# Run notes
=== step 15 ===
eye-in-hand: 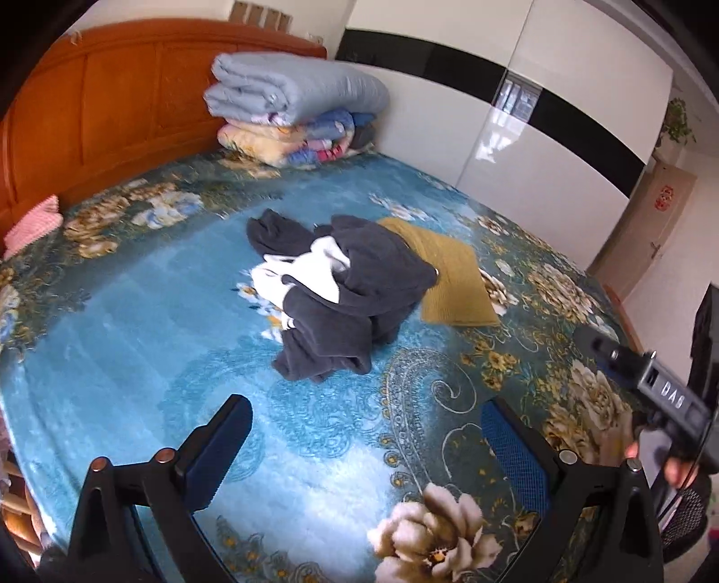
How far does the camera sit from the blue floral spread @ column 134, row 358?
28 centimeters
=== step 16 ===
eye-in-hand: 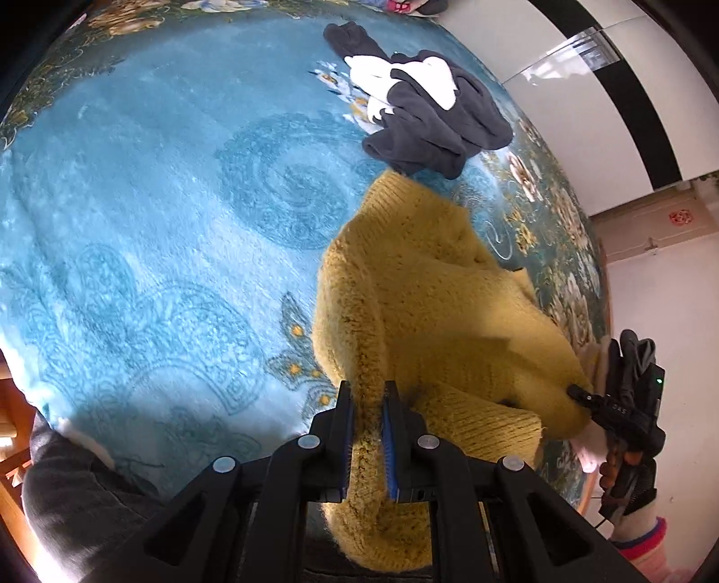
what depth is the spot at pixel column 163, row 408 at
14 centimeters
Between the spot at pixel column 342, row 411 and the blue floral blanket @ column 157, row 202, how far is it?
21 centimeters
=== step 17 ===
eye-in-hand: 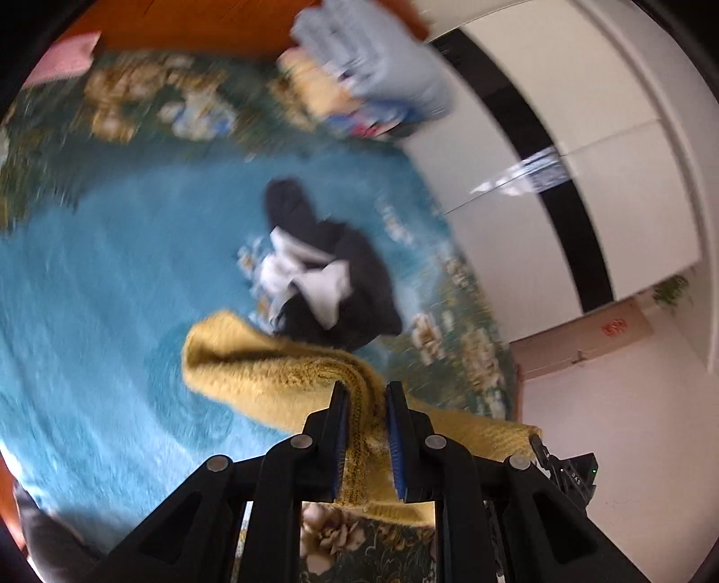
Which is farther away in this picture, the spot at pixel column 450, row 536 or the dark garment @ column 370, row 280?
the dark garment @ column 370, row 280
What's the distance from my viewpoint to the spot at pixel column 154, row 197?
32 centimeters
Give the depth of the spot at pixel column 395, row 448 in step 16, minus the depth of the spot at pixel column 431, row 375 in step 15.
-33 centimeters
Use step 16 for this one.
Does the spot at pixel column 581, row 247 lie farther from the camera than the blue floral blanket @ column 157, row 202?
yes
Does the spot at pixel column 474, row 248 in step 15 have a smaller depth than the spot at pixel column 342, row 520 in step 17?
no
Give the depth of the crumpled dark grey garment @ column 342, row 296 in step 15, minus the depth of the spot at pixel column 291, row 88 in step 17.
-38 centimeters
